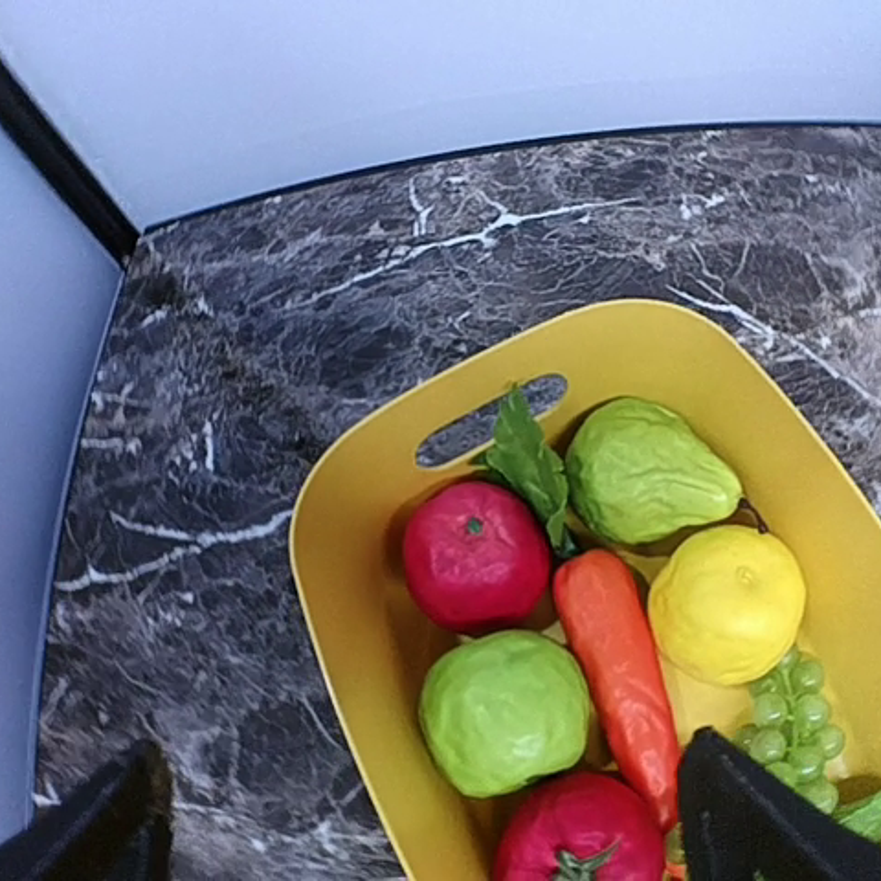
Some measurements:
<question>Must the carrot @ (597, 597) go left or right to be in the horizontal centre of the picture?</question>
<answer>Left.</answer>
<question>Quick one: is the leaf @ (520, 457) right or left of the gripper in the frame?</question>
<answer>Right.</answer>
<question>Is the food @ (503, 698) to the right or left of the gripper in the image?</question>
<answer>Right.</answer>
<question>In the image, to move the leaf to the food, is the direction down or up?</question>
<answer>Down.</answer>
